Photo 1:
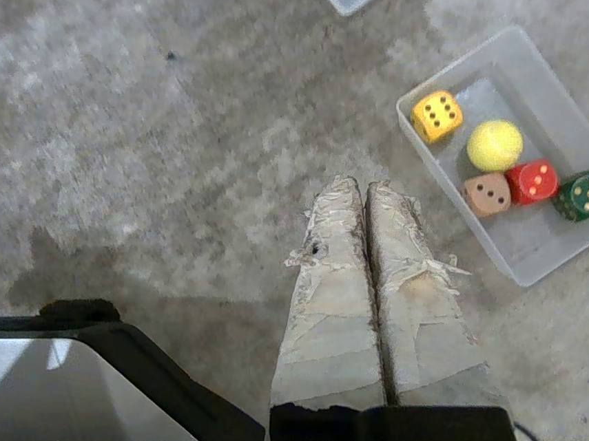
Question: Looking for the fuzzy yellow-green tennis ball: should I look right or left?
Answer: right

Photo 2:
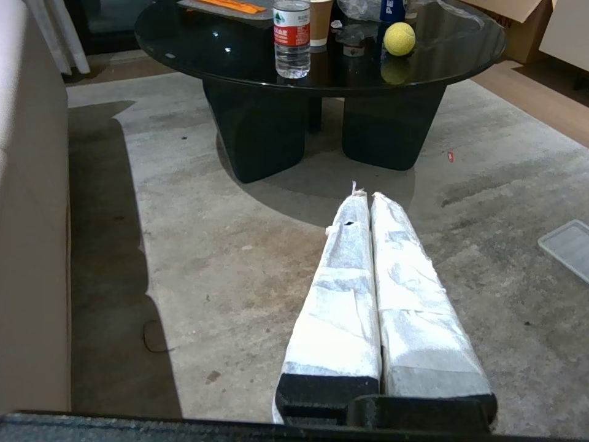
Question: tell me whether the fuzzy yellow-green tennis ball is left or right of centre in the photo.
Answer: right

